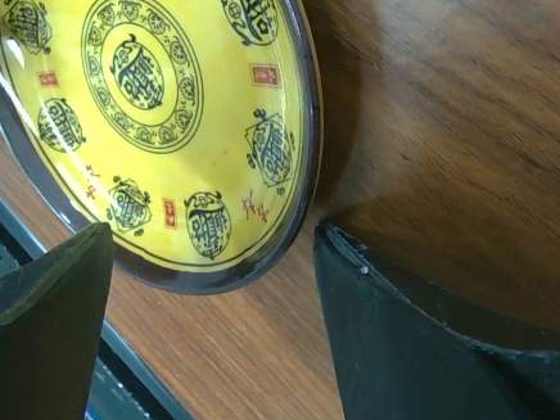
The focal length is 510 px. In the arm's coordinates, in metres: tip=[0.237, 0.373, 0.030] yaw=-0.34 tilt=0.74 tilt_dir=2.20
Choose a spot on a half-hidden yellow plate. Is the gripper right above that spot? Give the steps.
Half-hidden yellow plate: at (138, 28)
Spot straight below the gripper: (236, 213)
Gap right in the picture ≈ -0.040 m
Gap up in the picture ≈ 0.052 m
Picture right, in the arm's axes = (cos(yaw), sin(yaw)) = (cos(-0.34), sin(-0.34)) = (0.943, -0.333)
Picture up, in the arm's axes = (-sin(yaw), cos(yaw)) = (0.333, 0.943)
Move = gap right * picture right + gap up * picture up = -0.040 * (0.943, -0.333) + 0.052 * (0.333, 0.943) = (-0.020, 0.062) m
Target = tip + move = (0.237, 0.373) + (-0.020, 0.062) = (0.217, 0.435) m
Distance to move = sqrt((-0.020)^2 + 0.062^2) = 0.065 m
Lined up (within 0.02 m)? 0.065 >= 0.02, so no
